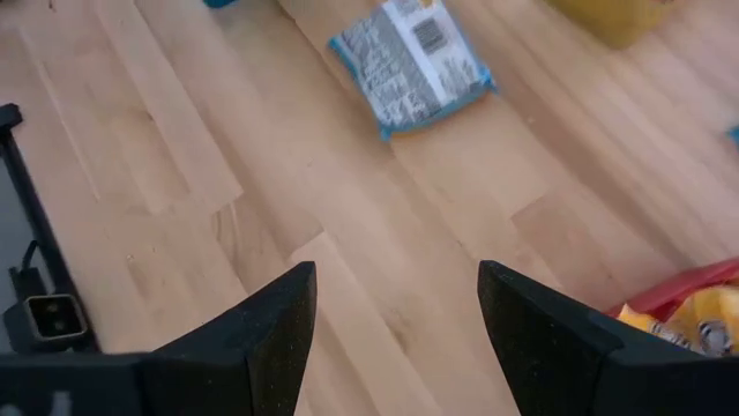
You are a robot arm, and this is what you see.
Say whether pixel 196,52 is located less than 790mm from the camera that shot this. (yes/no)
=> yes
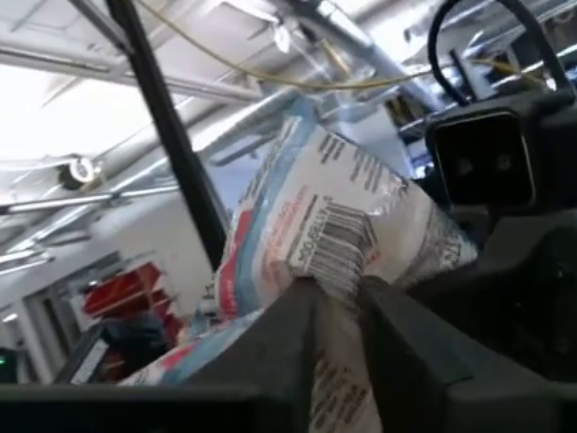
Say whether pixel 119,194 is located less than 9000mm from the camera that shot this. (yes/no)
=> yes
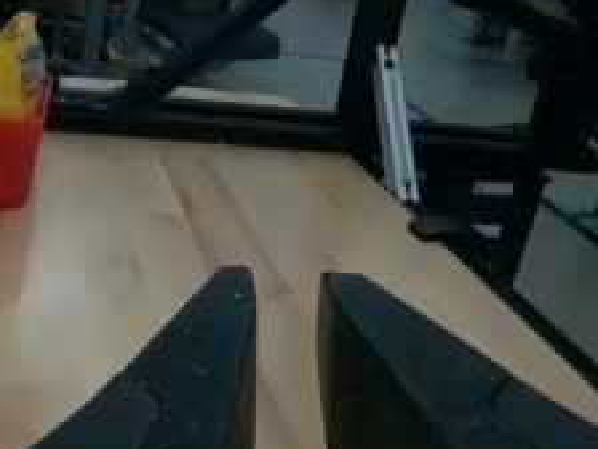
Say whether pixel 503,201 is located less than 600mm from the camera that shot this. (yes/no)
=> no
